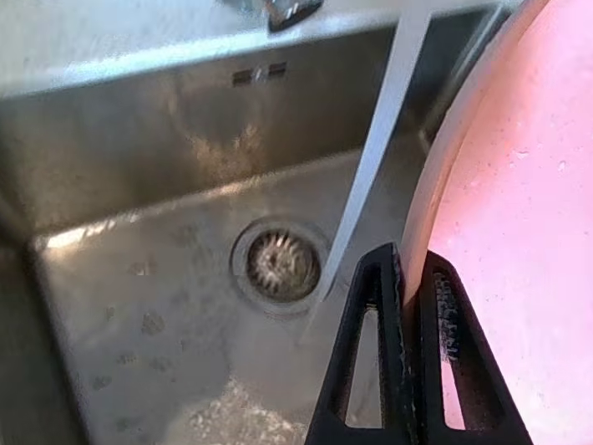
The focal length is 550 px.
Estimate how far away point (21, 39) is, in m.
0.391
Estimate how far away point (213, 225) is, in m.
0.611
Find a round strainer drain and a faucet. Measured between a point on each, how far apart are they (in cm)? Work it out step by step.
Round strainer drain: at (279, 249), depth ≈ 62.2 cm
Faucet: at (297, 7), depth ≈ 37.2 cm
Offset across the image ≈ 15.5 cm
Depth offset = 62.2 - 37.2 = 25.0 cm
Total distance = √(offset across the image² + depth offset²) = √(15.5² + 25.0²) = 29.4 cm
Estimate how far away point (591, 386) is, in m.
0.193
